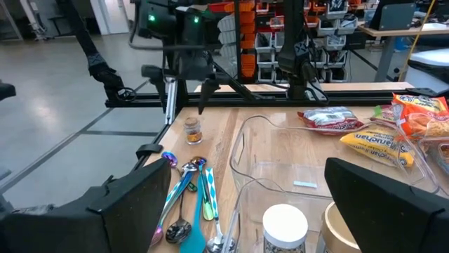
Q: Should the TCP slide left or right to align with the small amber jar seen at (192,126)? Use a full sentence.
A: Relative to the gripper, the small amber jar seen at (192,126) is on the left.
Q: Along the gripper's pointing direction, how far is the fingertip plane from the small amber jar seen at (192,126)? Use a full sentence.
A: Measured along the approach axis, the fingertips are short of the small amber jar seen at (192,126) by 40.9 centimeters.
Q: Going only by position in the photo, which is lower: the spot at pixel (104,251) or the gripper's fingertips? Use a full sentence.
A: In the photo, the spot at pixel (104,251) appears lower than the gripper's fingertips.
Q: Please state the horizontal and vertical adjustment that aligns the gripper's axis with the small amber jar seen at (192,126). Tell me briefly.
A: You'd move 9.1 centimeters left and 13.3 centimeters down.
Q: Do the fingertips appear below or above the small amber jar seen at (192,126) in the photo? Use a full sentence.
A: In the photo, the fingertips are below the small amber jar seen at (192,126).
